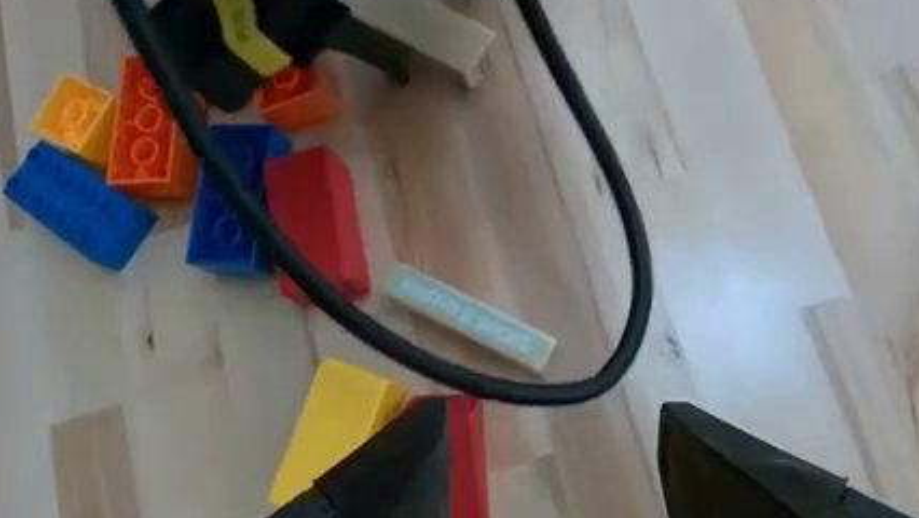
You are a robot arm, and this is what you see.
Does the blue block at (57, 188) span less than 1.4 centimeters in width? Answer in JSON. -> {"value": false}
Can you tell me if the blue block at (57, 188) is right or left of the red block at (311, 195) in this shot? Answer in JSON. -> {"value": "left"}
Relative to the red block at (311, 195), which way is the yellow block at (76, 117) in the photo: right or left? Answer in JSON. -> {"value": "left"}
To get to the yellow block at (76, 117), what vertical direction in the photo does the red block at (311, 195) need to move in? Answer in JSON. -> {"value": "up"}
